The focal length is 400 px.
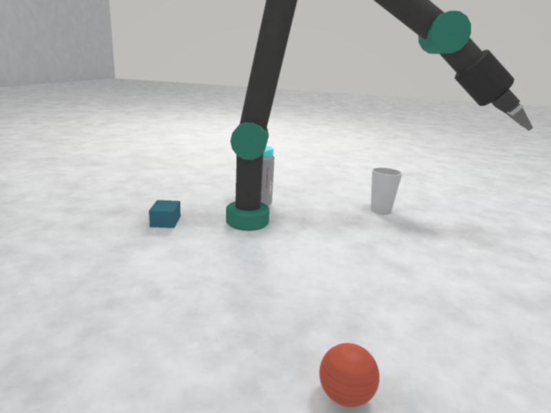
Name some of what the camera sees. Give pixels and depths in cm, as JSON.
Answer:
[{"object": "ball", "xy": [349, 375], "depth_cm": 35.2}, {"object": "block", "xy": [164, 214], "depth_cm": 73.4}, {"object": "cup", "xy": [384, 189], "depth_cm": 85.3}]

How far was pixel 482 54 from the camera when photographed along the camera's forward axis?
0.67 meters

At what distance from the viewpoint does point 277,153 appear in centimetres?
139.8

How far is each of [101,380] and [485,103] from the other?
0.71 m

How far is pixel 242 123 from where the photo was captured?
2.316 ft

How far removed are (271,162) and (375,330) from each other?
17.75 inches

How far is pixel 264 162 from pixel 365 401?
55.7 centimetres

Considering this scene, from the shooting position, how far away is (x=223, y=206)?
2.857 ft

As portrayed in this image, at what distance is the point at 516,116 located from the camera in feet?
2.22

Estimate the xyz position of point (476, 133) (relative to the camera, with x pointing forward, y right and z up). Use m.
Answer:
(2.175, 1.102, 0.403)

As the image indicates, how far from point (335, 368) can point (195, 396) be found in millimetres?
137

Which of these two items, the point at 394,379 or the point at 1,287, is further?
the point at 1,287

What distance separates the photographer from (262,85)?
2.213ft

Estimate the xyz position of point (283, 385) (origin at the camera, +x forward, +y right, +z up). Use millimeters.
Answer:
(397, 8, -180)

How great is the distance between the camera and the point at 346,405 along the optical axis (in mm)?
360

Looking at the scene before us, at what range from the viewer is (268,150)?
2.734 feet

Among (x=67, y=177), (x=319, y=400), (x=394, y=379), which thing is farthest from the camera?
(x=67, y=177)

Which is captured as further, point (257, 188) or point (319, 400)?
point (257, 188)
